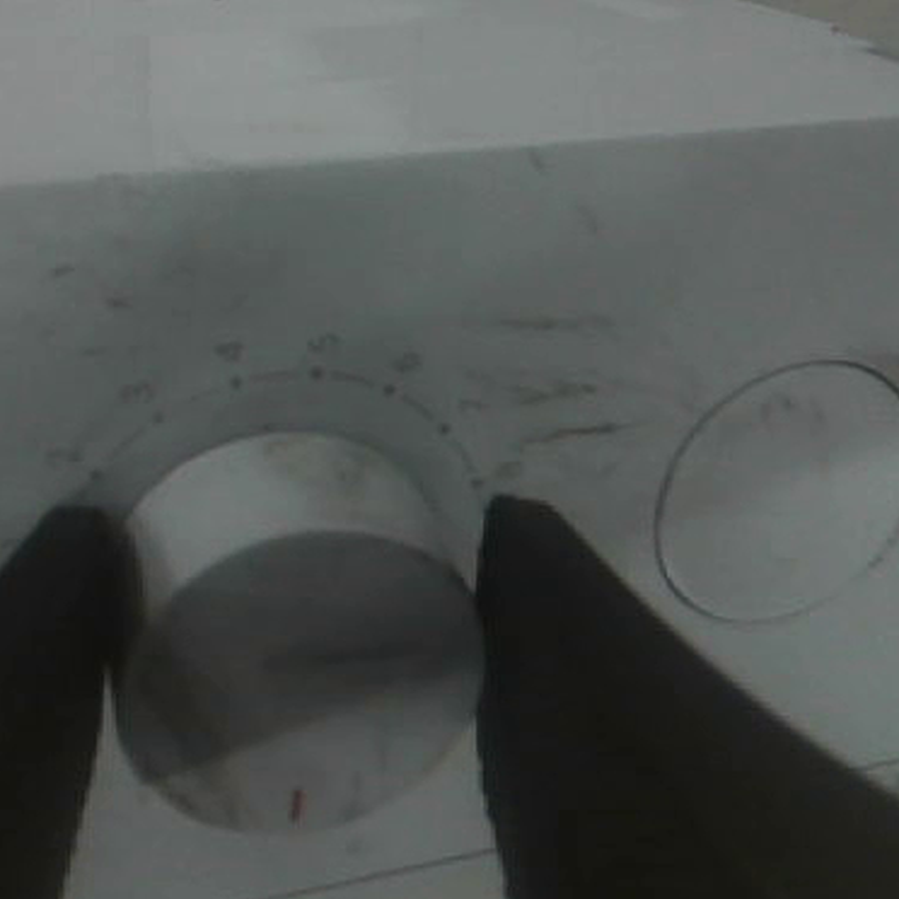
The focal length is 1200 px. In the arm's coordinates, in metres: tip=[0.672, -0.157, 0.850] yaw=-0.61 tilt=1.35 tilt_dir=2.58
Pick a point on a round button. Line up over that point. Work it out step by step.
Round button: pixel (789, 489)
Going straight down, the gripper lands at: (287, 591)
Error right in the image ≈ -0.010 m (as if seen from straight overhead; perspective puts the point's pixel right of the landing spot)
Error up in the image ≈ -0.003 m
Image right, in the arm's axes = (cos(yaw), sin(yaw)) = (cos(-0.61), sin(-0.61)) = (0.820, -0.573)
Image up, in the arm's axes = (-sin(yaw), cos(yaw)) = (0.573, 0.820)
Move = error right * image right + error up * image up = -0.010 * (0.820, -0.573) + (-0.003) * (0.573, 0.820) = (-0.010, 0.003) m
Target = tip + move = (0.672, -0.157) + (-0.010, 0.003) = (0.662, -0.154) m
Length of the move = sqrt((-0.010)^2 + 0.003^2) = 0.010 m
Lined up before moving (within 0.02 m)? 0.010 < 0.02, so yes
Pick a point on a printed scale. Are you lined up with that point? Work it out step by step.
Printed scale: pixel (312, 354)
Going straight down, the gripper lands at: (287, 591)
Error right in the image ≈ -0.011 m (as if seen from straight overhead; perspective puts the point's pixel right of the landing spot)
Error up in the image ≈ 0.021 m
Image right, in the arm's axes = (cos(yaw), sin(yaw)) = (cos(-0.61), sin(-0.61)) = (0.820, -0.573)
Image up, in the arm's axes = (-sin(yaw), cos(yaw)) = (0.573, 0.820)
Move = error right * image right + error up * image up = -0.011 * (0.820, -0.573) + 0.021 * (0.573, 0.820) = (0.003, 0.024) m
Target = tip + move = (0.672, -0.157) + (0.003, 0.024) = (0.675, -0.133) m
Length of the move = sqrt(0.003^2 + 0.024^2) = 0.024 m
Lined up (within 0.02 m)? 0.024 >= 0.02, so no
